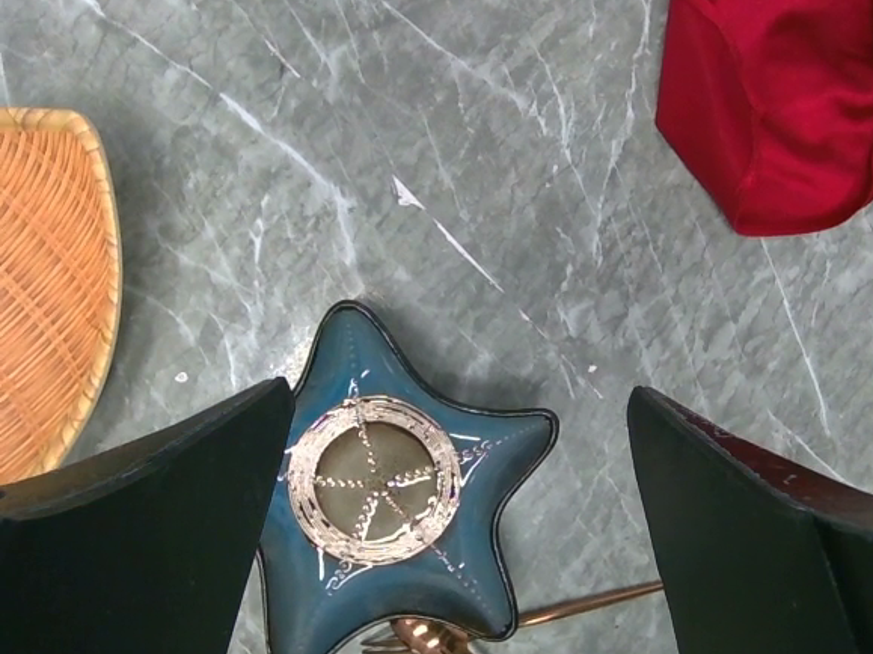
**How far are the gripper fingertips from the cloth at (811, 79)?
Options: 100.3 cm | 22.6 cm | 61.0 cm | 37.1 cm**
37.1 cm

